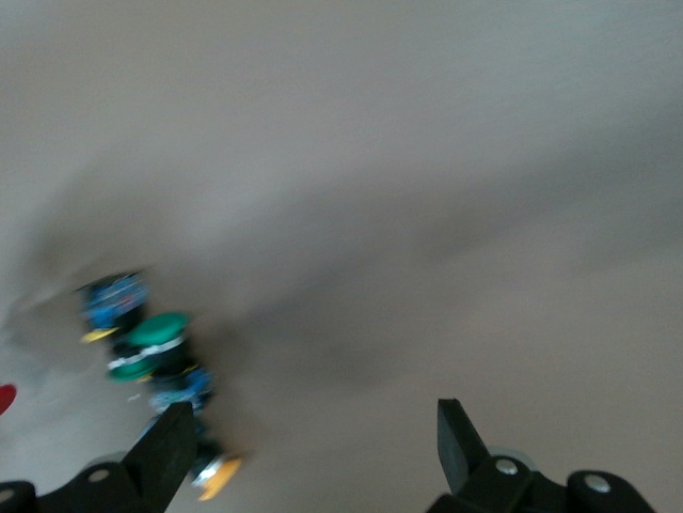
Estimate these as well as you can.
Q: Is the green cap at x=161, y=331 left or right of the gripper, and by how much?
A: Left: 11.9 cm.
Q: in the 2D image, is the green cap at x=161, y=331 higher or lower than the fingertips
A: Higher.
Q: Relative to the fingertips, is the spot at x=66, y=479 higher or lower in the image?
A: Lower.
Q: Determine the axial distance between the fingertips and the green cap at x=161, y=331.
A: About 13.2 cm.
